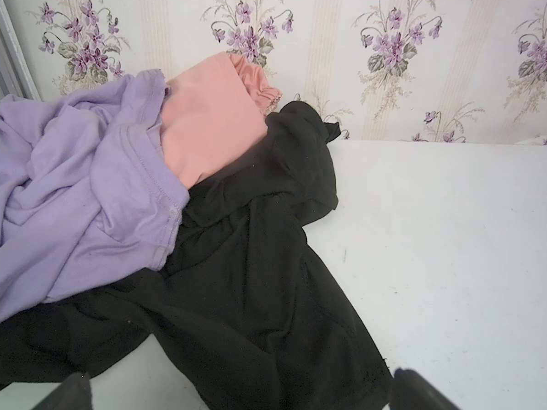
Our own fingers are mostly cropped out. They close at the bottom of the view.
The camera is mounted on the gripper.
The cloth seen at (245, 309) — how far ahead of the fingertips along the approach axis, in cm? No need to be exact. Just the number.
12
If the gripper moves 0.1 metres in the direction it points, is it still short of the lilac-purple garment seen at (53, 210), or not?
Yes
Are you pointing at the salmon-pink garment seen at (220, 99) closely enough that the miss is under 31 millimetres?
No
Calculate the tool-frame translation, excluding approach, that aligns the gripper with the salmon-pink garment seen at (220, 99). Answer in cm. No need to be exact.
2 to the left / 4 up
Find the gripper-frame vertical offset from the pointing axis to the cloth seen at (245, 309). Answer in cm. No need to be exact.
9 down
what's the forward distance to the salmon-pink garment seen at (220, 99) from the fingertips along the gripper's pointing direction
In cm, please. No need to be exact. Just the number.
31
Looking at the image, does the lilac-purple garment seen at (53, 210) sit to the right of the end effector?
No
